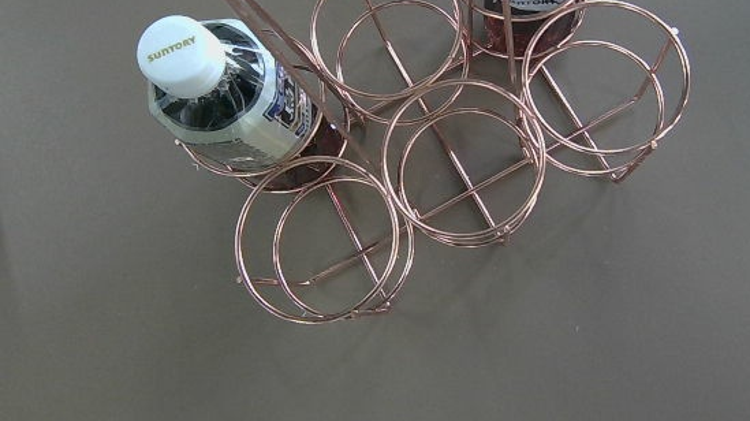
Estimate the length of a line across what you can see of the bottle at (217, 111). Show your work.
Real span ≈ 5.4 cm
Edge pixels: (183, 141), (275, 62)
Span in pixels = √((275 − 183)² + (141 − 62)²) = 121 px
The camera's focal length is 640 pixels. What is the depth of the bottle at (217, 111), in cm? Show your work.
Distance = focal length × real span / span in pixels = 640 × 5.4 / 121 = 28.6 cm
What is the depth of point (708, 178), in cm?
42.8
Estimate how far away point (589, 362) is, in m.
0.41
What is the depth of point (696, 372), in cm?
39.9
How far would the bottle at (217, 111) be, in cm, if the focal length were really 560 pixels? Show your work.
Distance = focal length × real span / span in pixels = 560 × 5.4 / 121 = 25.0 cm
